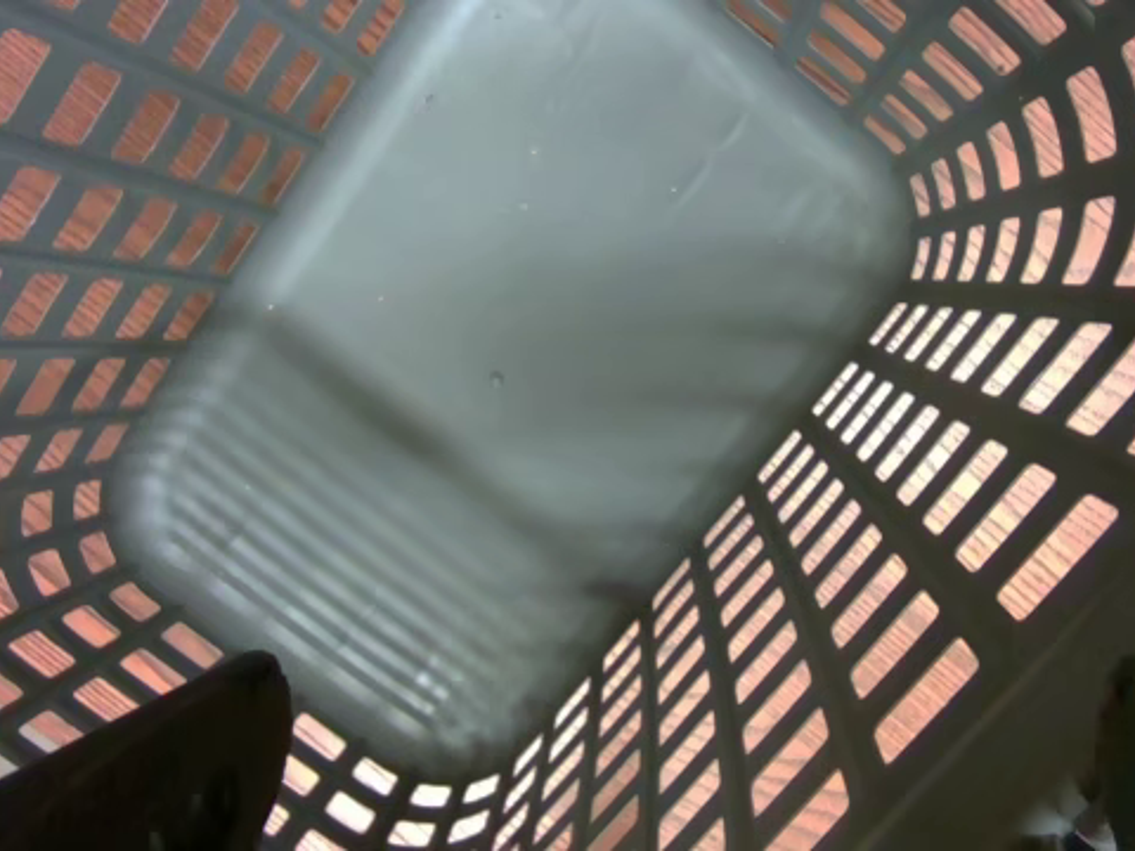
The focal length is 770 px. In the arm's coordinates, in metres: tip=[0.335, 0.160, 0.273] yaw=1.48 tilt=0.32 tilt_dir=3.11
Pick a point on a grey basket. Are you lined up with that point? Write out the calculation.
Grey basket: pixel (1107, 429)
Where the gripper would land: (691, 423)
Error right in the picture ≈ 0.085 m
Error up in the picture ≈ 0.026 m
Picture right, in the arm's axes = (cos(yaw), sin(yaw)) = (cos(1.48), sin(1.48)) = (0.091, 0.996)
Picture up, in the arm's axes = (-sin(yaw), cos(yaw)) = (-0.996, 0.091)
Move = error right × picture right + error up × picture up = 0.085 × (0.091, 0.996) + 0.026 × (-0.996, 0.091) = (-0.018, 0.087) m
New position = tip + move = (0.335, 0.160) + (-0.018, 0.087) = (0.317, 0.247) m
Distance to move = √((-0.018)² + 0.087²) = 0.089 m
Lined up (within 0.02 m)? 0.089 ≥ 0.02, so no
